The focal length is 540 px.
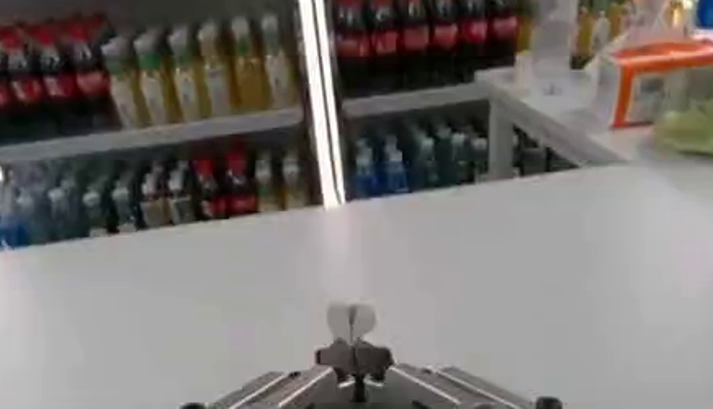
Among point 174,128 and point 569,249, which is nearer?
point 569,249

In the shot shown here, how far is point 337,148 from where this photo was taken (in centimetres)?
123.8

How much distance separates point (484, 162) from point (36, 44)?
3.598ft

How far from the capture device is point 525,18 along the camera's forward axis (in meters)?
1.304

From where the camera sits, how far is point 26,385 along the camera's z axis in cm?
36.2

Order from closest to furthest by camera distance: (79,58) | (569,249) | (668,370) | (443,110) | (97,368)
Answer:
(668,370)
(97,368)
(569,249)
(79,58)
(443,110)

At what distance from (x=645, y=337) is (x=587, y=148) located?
1.392 feet

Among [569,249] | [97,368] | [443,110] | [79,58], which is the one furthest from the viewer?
[443,110]

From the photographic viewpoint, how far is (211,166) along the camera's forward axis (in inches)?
52.97

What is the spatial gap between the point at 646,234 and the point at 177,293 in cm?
41.1

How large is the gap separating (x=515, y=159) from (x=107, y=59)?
1.010 m

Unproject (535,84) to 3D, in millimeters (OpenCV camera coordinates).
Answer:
(317, -212, 985)

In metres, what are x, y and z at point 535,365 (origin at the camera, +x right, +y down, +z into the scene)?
(0.114, 0.103, 0.342)

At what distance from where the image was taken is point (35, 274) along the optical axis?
0.511m

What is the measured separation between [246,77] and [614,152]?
85.6 cm

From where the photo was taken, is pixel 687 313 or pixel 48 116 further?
pixel 48 116

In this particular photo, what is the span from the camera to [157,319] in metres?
0.422

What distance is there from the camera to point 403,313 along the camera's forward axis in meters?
0.403

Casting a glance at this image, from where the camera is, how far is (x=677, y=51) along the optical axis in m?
0.734

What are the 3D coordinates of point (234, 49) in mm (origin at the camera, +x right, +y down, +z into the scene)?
(-282, -354, 1262)

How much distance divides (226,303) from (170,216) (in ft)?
3.231

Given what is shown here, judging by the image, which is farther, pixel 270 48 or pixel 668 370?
pixel 270 48

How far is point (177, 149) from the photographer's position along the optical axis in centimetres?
151.5
